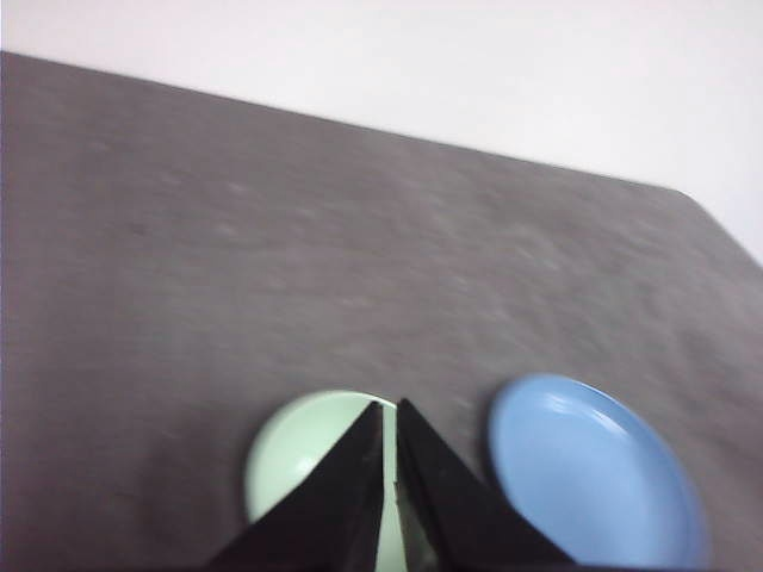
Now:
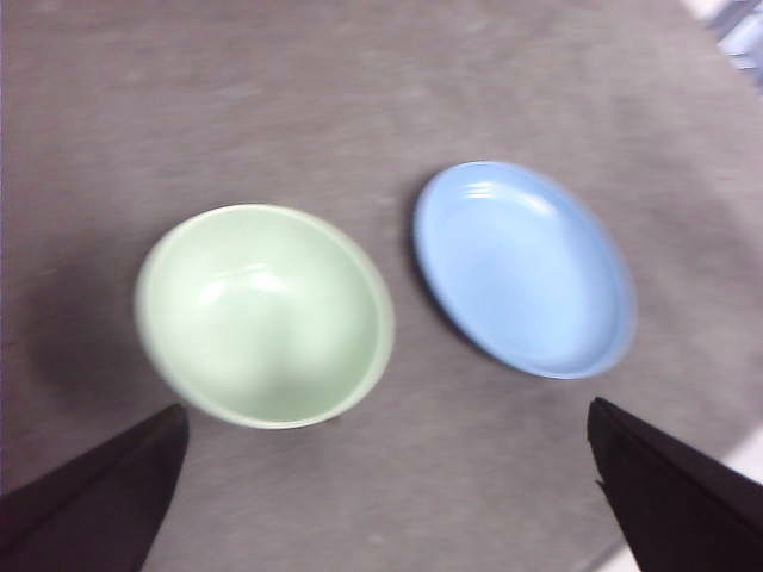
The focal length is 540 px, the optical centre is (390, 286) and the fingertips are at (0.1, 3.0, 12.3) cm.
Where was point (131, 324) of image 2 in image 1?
[233, 491]
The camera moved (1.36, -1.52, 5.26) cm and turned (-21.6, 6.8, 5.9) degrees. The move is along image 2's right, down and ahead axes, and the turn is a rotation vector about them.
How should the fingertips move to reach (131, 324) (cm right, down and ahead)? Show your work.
Same point in image 1: (233, 491)
Lens distortion: small
Without the rotation = (233, 491) rotated by (21.6, -6.8, -5.9) degrees = (186, 300)
Disparity in x = 186 − 131 = 55 px
Pixels from centre = 186 − 390 = -204 px
Depth = (focal length × move right − pixels from centre × move ahead) / disparity = (540 × 1.36 − (-204) × 5.26) / 55 = (734.4 − (-1073.04)) / 55 = 1807.44 / 55 = 32.9 cm
Right of the camera = (x − centre x) × depth / focal length = (131 − 390) × 32.9 / 540 = -15.8 cm
Down from the camera = (y − centre y) × depth / focal length = (324 − 286) × 32.9 / 540 = 2.3 cm
From the fingertips = (right, down, depth) − fingertips = (-15.8, 2.3, 32.9) − (0.1, 3.0, 12.3) = (-15.9, -0.7, 20.6) cm
Between the fingers? no
